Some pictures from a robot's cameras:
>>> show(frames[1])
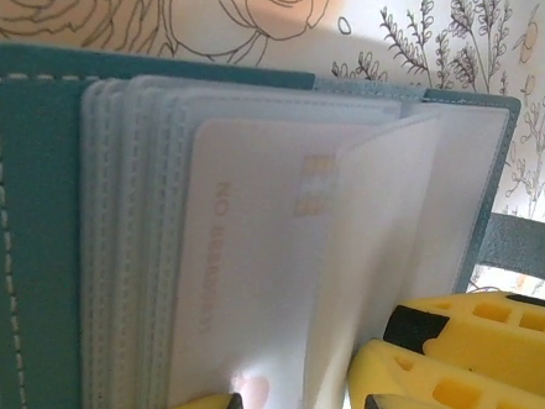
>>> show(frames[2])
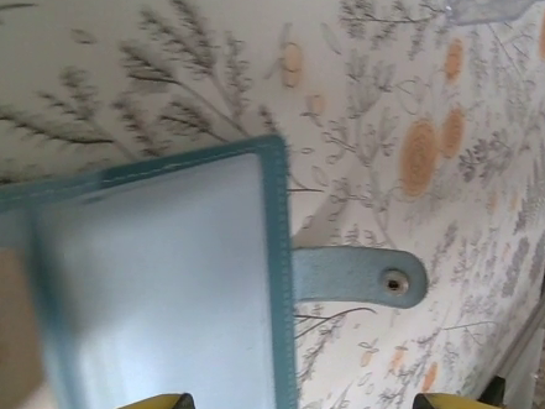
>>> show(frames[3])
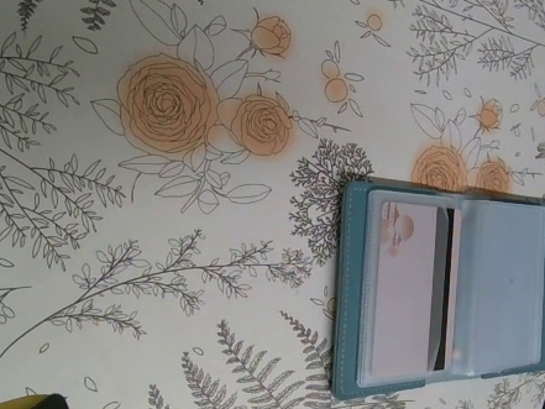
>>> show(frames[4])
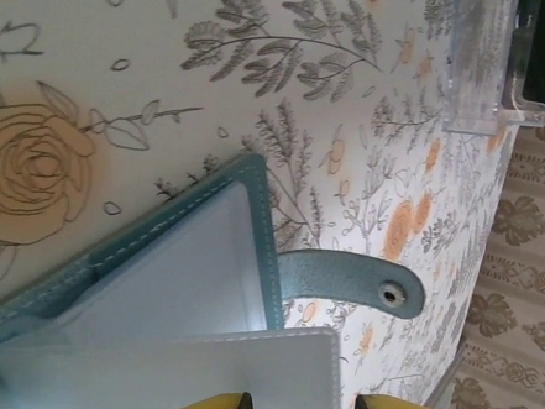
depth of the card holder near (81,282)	10.2 centimetres.
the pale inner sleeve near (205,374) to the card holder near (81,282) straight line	3.4 centimetres.
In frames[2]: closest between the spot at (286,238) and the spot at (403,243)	The spot at (286,238).
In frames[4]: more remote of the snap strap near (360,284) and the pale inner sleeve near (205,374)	The snap strap.
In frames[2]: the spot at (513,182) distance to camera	37.3 centimetres.
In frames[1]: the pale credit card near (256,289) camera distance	8.6 centimetres.
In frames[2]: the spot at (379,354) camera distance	24.7 centimetres.
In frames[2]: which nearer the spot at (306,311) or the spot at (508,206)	The spot at (306,311).
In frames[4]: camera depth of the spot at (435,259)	37.2 centimetres.
